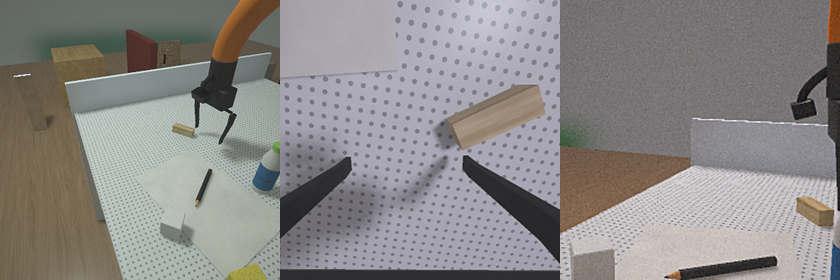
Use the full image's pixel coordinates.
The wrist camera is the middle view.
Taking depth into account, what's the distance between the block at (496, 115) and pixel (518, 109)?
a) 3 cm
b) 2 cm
b)
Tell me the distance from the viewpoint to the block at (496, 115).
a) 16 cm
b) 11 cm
a)
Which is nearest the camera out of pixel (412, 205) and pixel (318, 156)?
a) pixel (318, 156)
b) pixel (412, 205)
a)
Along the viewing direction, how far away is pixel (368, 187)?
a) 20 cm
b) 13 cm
a)
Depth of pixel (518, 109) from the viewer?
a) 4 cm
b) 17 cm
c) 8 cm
b)
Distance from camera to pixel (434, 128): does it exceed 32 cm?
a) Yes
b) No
b)
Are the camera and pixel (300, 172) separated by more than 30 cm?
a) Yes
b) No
b)
